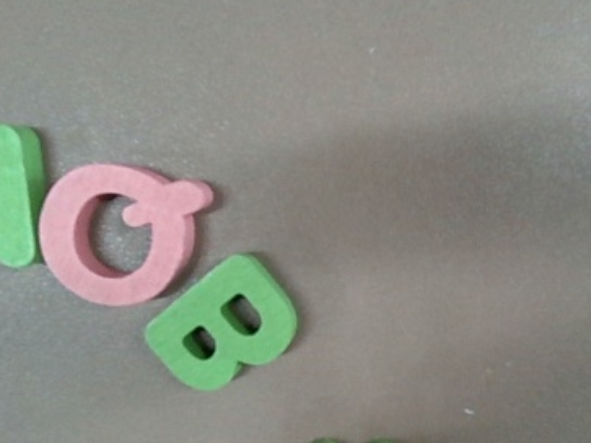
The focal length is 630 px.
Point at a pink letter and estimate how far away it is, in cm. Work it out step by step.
Position in the image: (166, 206)
Endpoints: (41, 219), (191, 251)
Span in the image = √((191 - 41)² + (251 - 219)²) = 153 px
Actual span ≈ 3.4 cm
Depth = focal length · actual span / span in the image = 630 · 3.4 / 153 = 14.0 cm
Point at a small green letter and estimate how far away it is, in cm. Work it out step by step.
Position in the image: (204, 311)
Endpoints: (173, 372), (278, 286)
Span in the image = √((278 - 173)² + (372 - 286)²) = 136 px
Actual span ≈ 3.2 cm
Depth = focal length · actual span / span in the image = 630 · 3.2 / 136 = 14.8 cm
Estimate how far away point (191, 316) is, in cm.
14.4
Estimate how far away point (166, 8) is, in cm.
14.1
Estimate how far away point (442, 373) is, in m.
0.16
